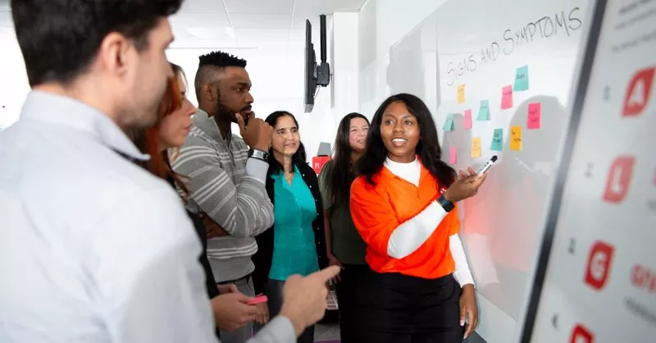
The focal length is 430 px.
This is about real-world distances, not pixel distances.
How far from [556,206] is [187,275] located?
0.48 metres

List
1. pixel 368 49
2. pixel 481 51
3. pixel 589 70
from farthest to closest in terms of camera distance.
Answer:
pixel 368 49
pixel 481 51
pixel 589 70

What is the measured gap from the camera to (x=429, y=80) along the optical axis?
2154 millimetres

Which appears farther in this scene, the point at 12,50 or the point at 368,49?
the point at 12,50

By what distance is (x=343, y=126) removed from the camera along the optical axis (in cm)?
244

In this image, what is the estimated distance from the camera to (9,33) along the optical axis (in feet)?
14.4

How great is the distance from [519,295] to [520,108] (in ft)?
1.97

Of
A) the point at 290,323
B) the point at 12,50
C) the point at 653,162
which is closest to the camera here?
the point at 653,162

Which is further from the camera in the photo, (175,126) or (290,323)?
(175,126)

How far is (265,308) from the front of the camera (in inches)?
79.4

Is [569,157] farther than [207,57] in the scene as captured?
No

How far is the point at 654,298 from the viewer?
0.43 m

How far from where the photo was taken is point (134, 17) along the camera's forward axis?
52 centimetres

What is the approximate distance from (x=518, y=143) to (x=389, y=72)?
5.44ft

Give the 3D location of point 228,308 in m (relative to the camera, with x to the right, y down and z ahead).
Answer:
(-0.22, 0.30, 0.95)

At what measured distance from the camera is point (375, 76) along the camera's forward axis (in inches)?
133

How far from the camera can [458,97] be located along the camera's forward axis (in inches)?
71.6

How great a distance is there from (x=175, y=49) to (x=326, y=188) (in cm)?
371

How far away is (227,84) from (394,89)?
4.80ft

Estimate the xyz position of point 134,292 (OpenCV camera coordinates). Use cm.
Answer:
(-20, 12, 44)

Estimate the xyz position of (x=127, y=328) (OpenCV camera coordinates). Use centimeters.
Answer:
(-21, 16, 44)

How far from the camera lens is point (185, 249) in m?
0.47

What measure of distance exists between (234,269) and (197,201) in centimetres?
32
